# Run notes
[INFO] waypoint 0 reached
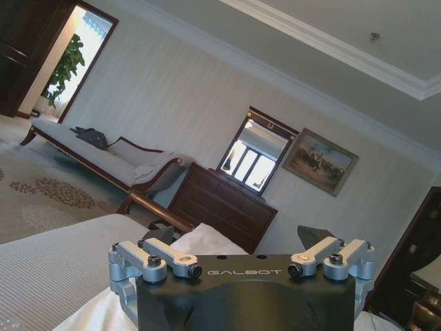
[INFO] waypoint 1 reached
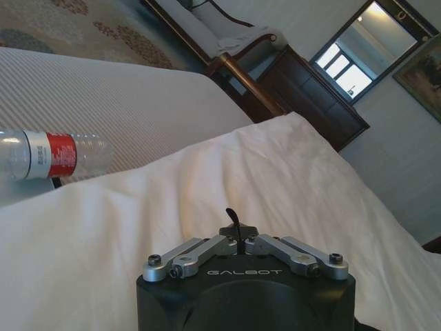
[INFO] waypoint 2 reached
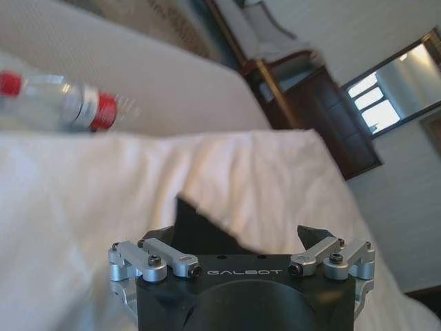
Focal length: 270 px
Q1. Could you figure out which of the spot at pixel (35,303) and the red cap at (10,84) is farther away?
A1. the red cap at (10,84)

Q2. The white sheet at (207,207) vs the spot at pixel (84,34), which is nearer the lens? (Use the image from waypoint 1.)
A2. the white sheet at (207,207)

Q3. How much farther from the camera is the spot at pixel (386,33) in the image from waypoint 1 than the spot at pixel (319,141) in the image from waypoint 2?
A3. 4.5 ft

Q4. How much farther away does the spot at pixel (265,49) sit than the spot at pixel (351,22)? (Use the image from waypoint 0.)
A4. around 3.1 ft

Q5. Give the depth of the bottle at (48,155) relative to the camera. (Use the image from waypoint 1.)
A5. around 1.1 ft

